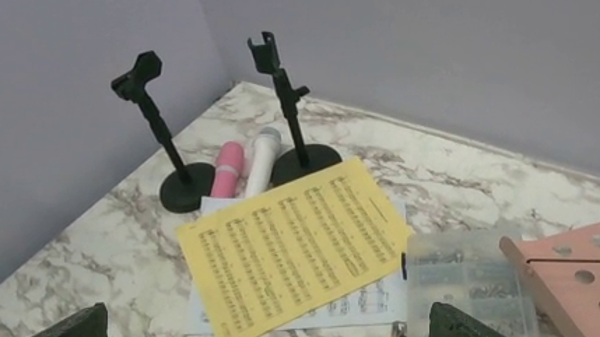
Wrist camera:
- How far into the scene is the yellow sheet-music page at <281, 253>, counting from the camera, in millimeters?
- 766 mm or so.
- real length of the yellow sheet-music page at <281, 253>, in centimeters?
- Best guess, 29.7 cm.
